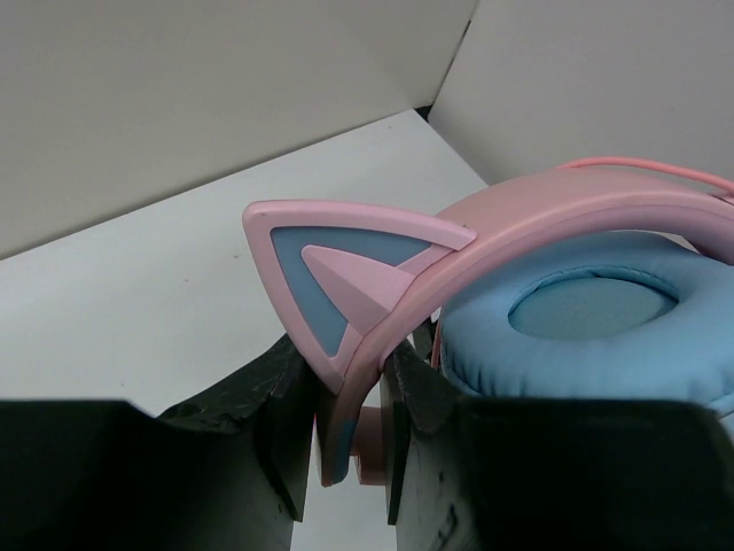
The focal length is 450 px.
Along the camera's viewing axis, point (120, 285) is 62.1 centimetres out.
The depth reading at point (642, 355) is 10.3 centimetres.
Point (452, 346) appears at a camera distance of 12.5 centimetres.
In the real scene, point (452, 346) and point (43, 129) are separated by 56.5 centimetres, point to point.
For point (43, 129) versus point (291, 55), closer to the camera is point (43, 129).
